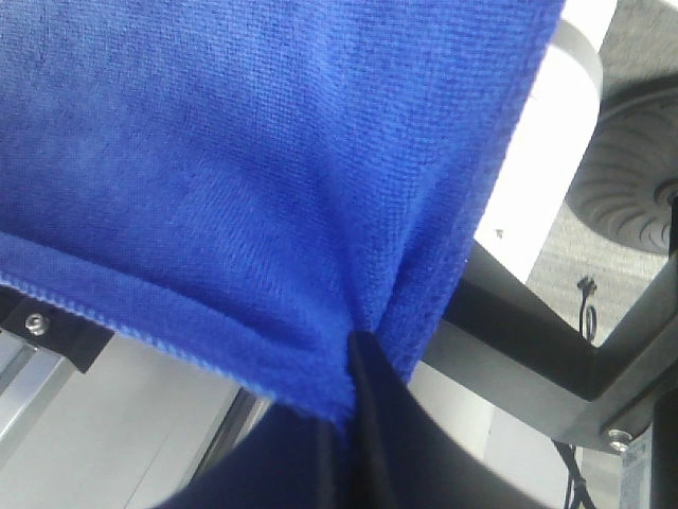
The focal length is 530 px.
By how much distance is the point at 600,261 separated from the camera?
105.8 centimetres

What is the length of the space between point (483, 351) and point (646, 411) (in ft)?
0.260

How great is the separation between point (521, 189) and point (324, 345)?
12.96 inches

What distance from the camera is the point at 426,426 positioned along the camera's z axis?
80 mm

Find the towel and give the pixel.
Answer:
(233,160)

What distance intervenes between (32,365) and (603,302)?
1.143 meters

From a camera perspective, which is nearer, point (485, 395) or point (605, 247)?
point (485, 395)

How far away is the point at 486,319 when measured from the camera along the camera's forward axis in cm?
25.3

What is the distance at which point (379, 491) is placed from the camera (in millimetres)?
63

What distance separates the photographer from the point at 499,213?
1.395 feet

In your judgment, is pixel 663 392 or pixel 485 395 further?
pixel 485 395

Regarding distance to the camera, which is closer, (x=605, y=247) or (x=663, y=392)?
(x=663, y=392)

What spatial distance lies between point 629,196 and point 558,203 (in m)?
0.532

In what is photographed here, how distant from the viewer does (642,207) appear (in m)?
0.853

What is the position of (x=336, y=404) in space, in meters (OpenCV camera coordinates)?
(0.000, 0.028, 0.088)

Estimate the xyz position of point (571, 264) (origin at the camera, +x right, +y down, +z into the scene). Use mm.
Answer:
(478, 60, 1097)

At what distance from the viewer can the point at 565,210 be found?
99.2cm

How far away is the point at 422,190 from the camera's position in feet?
0.435
